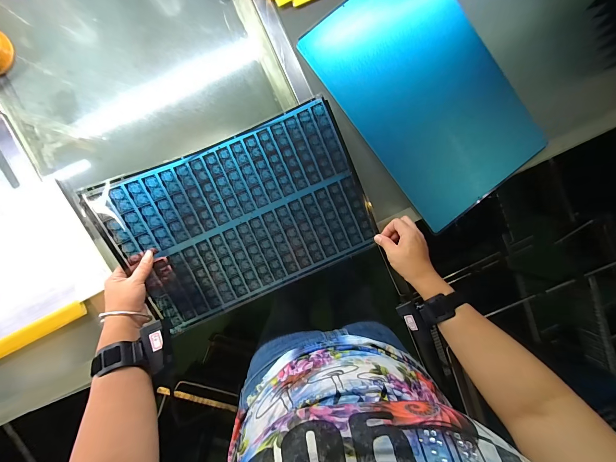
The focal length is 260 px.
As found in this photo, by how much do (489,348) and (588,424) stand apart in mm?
97

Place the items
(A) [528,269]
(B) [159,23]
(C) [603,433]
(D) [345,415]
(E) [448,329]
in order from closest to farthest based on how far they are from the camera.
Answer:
1. (D) [345,415]
2. (C) [603,433]
3. (E) [448,329]
4. (B) [159,23]
5. (A) [528,269]

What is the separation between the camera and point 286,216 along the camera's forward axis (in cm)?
49.6

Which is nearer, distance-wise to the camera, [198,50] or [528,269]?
[198,50]

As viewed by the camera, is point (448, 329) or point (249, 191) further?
point (249, 191)

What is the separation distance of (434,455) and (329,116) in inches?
18.19

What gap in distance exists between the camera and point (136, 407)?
0.326 metres

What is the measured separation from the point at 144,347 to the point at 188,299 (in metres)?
0.128

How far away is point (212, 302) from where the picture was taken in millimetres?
497

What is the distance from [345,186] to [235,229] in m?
0.220

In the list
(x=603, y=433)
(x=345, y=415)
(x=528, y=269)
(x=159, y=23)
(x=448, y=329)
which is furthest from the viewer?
(x=528, y=269)

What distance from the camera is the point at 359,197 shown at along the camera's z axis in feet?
1.642

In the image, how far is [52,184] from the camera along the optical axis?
1.521 feet

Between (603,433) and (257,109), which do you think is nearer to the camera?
(603,433)

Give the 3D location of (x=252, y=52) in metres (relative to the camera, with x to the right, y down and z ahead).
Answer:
(-0.099, -0.319, 0.472)

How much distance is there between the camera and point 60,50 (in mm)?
455

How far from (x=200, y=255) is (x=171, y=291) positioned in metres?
0.082

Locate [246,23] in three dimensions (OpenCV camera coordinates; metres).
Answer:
(-0.109, -0.367, 0.468)

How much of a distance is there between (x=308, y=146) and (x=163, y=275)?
350 mm

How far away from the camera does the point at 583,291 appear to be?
851 mm

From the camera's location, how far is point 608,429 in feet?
0.850

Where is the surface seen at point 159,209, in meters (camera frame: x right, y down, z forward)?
(-0.260, -0.037, 0.462)

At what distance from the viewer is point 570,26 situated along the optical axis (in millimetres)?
479
